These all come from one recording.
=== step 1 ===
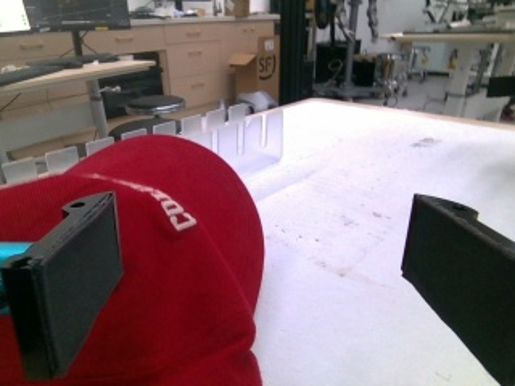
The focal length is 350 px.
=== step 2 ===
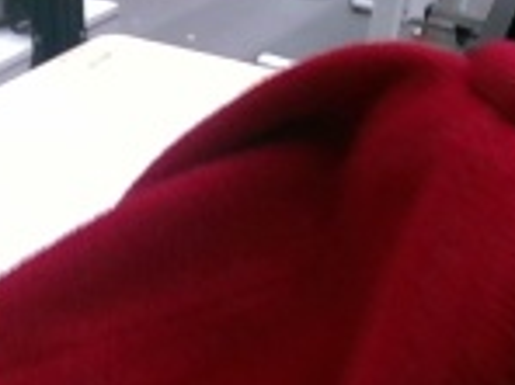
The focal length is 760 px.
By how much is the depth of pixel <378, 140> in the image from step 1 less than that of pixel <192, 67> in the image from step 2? 0.178 metres
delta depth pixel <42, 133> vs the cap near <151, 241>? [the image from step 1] approx. 1.540 metres
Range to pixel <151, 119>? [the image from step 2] approx. 0.603 metres
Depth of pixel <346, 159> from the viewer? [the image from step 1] approx. 0.462 metres
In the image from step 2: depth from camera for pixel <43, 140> approx. 0.560 metres
